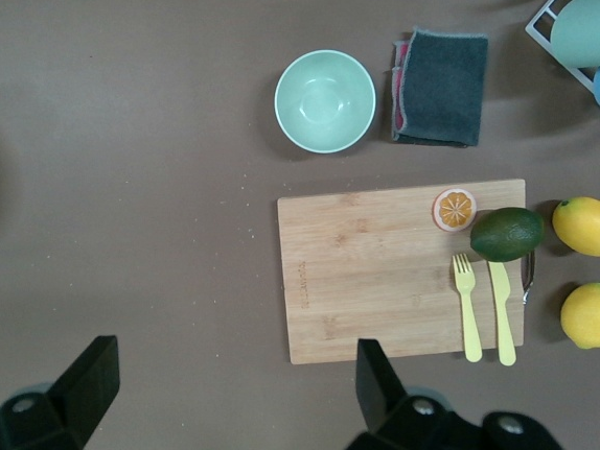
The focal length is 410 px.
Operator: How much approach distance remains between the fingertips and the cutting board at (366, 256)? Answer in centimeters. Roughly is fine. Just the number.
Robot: 37
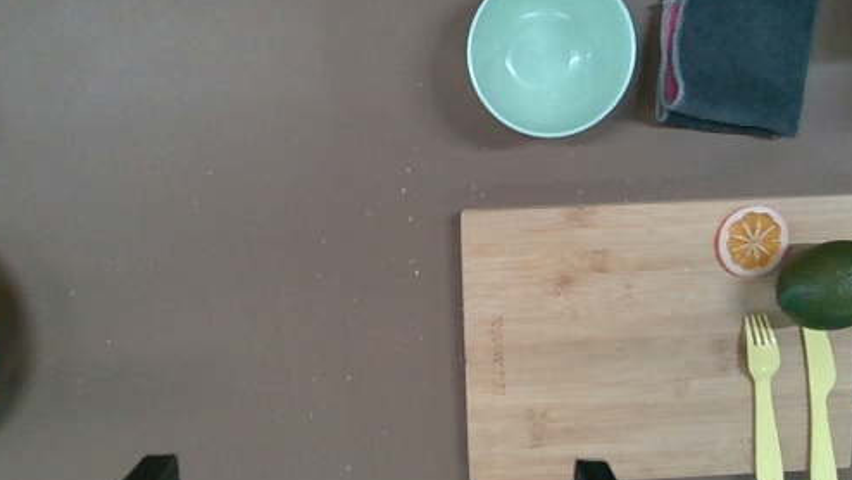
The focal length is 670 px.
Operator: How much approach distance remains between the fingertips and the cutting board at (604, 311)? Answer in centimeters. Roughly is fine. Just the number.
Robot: 37
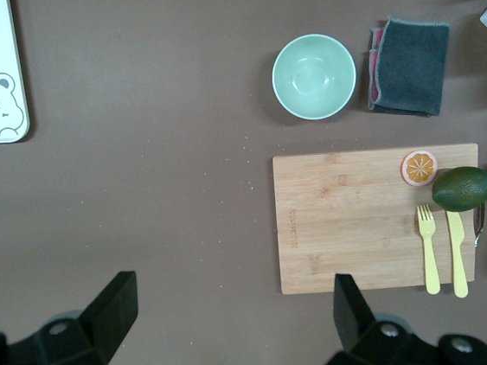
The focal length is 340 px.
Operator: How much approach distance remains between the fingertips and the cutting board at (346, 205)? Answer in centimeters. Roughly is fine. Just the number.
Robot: 37
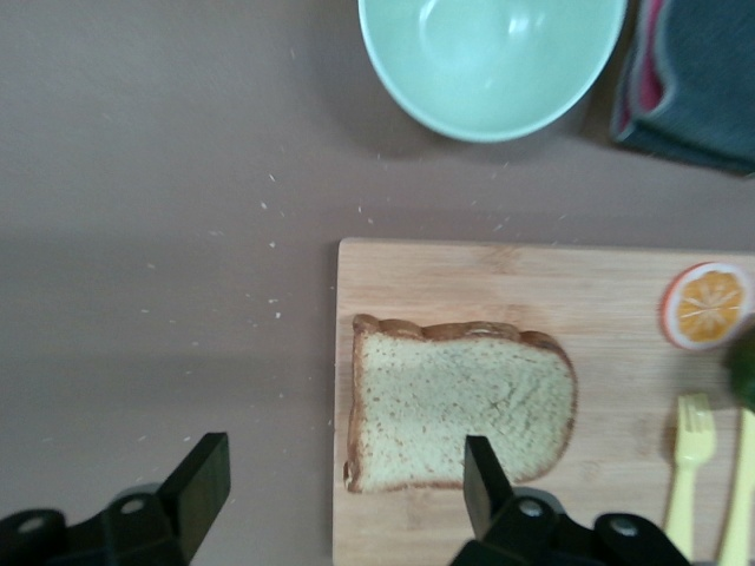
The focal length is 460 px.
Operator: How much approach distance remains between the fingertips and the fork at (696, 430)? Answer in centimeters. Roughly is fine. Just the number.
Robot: 13
